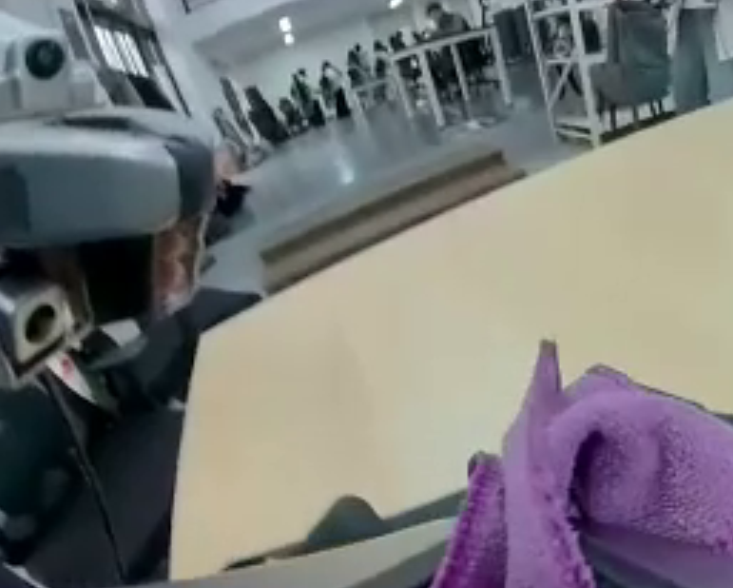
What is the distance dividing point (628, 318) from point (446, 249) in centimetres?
24.3

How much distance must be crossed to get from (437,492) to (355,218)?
2779mm

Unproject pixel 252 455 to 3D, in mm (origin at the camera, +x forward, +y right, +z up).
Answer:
(336, -92, -121)

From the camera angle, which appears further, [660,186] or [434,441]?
[660,186]

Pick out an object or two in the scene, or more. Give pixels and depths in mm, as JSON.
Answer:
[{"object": "cloth", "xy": [563, 555], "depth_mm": 72}]

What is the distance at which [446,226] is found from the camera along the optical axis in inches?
20.89

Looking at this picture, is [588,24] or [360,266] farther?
[588,24]

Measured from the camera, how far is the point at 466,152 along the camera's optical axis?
3096mm

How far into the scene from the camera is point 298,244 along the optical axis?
2.947m

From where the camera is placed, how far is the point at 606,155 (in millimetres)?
538

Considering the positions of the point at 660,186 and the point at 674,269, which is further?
the point at 660,186

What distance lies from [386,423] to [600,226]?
28.4cm

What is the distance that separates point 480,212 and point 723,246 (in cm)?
30.2

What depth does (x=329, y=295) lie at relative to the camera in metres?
0.506

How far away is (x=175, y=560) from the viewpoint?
0.280 m

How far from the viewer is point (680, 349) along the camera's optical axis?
0.219 metres

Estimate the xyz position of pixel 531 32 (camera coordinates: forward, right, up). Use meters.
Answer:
(2.844, 1.116, 2.026)

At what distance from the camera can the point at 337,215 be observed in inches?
119.94
